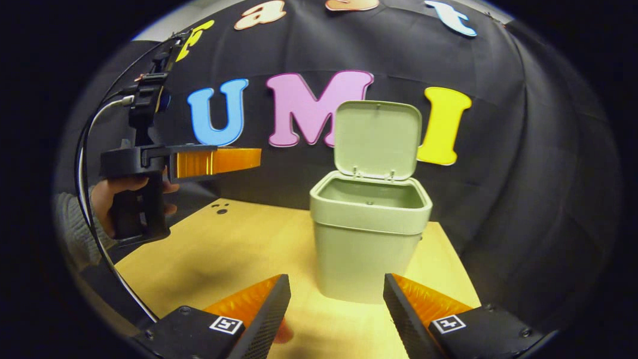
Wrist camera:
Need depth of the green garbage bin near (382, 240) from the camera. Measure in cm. 29 cm.
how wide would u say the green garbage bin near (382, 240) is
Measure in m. 0.20 m.
